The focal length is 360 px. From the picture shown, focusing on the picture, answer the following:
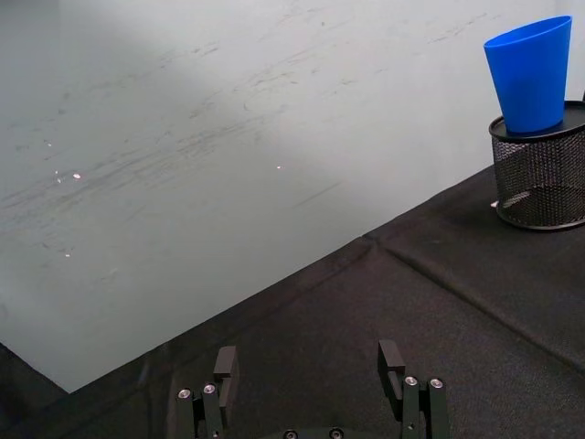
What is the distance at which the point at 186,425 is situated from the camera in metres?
0.131

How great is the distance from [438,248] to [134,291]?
1.842 ft

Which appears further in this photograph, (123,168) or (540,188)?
(123,168)

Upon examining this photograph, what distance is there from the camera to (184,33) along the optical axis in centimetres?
58.8

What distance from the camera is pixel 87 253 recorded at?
63.6 cm

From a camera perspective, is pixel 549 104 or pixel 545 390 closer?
pixel 545 390

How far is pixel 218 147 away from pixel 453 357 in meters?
0.523

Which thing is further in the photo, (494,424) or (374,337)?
(374,337)

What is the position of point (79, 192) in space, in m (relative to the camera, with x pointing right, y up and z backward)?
(-0.362, 0.037, -0.604)

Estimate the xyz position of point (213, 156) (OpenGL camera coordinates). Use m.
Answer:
(-0.148, 0.105, -0.660)

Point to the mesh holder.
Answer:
(539, 178)

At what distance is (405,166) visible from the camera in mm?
811

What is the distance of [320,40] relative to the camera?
66.4 centimetres

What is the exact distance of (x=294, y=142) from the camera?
2.313 ft

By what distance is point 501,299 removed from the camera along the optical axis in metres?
0.290

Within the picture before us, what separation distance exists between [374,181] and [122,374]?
597 millimetres

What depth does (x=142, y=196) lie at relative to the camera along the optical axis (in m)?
0.639

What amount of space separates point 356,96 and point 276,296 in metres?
0.475
